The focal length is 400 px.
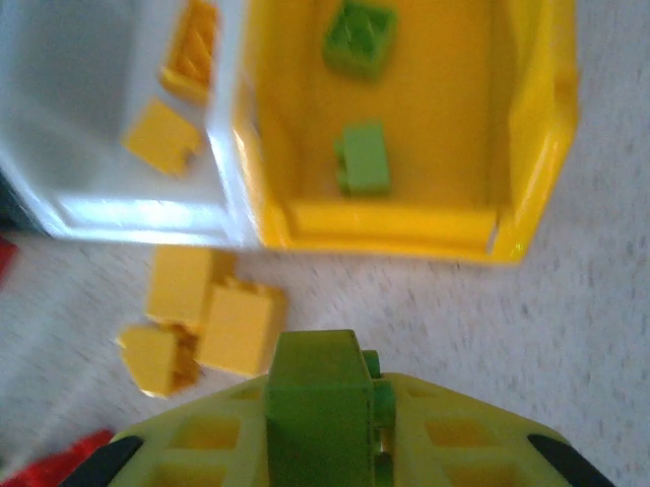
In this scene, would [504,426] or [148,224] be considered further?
[148,224]

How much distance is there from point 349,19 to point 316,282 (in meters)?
0.142

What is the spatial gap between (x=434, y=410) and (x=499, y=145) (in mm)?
152

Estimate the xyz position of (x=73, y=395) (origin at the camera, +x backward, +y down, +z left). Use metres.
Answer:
(-0.232, 0.087, 0.149)

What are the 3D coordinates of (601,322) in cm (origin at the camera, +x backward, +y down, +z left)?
(-19.2, 3.6, -13.4)

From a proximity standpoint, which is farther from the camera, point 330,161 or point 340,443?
point 330,161

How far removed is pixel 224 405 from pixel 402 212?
0.117 m

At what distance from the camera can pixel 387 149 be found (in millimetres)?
217

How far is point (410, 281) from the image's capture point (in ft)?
0.687

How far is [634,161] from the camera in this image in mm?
199

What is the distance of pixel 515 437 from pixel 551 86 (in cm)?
12.1

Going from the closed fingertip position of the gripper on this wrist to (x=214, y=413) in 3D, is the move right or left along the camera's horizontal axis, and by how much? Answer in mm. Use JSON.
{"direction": "left", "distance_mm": 21}

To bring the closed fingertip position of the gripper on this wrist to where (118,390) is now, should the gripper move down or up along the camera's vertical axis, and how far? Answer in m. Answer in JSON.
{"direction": "down", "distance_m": 0.048}

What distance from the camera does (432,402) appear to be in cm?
7.4

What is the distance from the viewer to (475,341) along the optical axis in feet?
0.658

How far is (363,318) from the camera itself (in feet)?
0.693

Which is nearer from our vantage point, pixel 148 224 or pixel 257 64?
pixel 257 64

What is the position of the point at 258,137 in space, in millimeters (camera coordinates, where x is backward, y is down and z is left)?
(-157, -44, 27)

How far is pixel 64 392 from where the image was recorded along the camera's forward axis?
0.766ft

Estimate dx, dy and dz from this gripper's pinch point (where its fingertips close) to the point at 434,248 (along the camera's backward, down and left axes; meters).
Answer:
(-0.084, -0.034, -0.047)

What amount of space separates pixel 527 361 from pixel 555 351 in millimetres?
14

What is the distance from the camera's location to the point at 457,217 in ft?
0.546

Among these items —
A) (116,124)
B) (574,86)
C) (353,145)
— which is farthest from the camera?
(116,124)

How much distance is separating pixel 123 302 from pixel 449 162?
8.00 inches

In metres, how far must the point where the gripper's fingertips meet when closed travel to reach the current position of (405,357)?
0.121

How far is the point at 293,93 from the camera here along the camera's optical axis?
0.655 ft

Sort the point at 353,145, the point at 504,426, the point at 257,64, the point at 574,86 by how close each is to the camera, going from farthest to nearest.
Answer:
the point at 353,145, the point at 257,64, the point at 574,86, the point at 504,426
